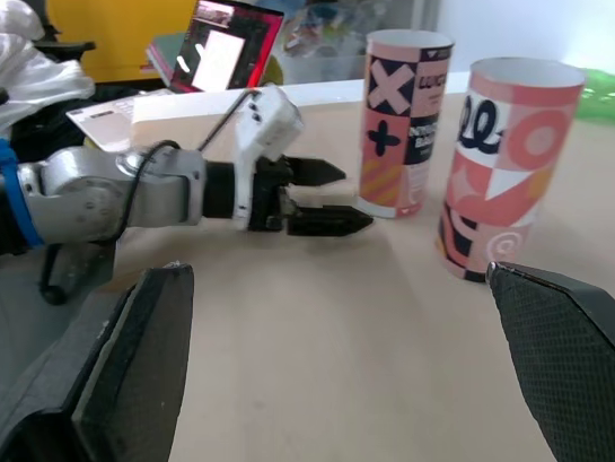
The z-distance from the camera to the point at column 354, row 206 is 423 millimetres.
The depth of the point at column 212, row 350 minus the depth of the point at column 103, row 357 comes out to 214 millimetres.
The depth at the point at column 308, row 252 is 357 millimetres.
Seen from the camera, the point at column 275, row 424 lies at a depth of 233 millimetres.
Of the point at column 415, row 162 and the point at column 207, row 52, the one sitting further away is the point at column 207, row 52.
